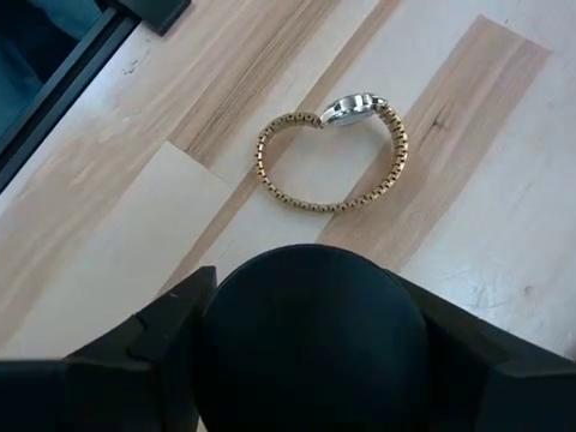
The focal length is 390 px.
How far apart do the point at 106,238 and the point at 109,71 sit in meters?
0.088

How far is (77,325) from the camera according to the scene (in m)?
0.174

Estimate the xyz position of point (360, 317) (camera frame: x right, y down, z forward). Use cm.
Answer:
(1.3, 1.9, 7.3)

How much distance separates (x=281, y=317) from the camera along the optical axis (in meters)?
0.074

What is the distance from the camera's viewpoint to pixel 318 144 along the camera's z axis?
7.28 inches

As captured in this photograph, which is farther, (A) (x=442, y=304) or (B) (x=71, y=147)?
(B) (x=71, y=147)

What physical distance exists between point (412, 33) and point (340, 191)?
0.285 ft

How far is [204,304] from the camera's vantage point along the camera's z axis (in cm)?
8.1

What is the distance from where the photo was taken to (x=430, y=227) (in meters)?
0.177

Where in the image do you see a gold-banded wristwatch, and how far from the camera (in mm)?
(335, 153), 184 mm

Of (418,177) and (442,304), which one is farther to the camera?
(418,177)

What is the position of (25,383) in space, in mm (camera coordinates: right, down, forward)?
(-24, 16, 34)

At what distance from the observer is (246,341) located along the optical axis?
73mm

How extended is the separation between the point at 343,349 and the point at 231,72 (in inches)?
6.31

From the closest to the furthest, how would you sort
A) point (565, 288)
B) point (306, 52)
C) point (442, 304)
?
point (442, 304) → point (565, 288) → point (306, 52)

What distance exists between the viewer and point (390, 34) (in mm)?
194

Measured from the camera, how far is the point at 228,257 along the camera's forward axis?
17.8 cm

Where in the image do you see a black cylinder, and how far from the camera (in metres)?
(311, 330), 0.073 metres
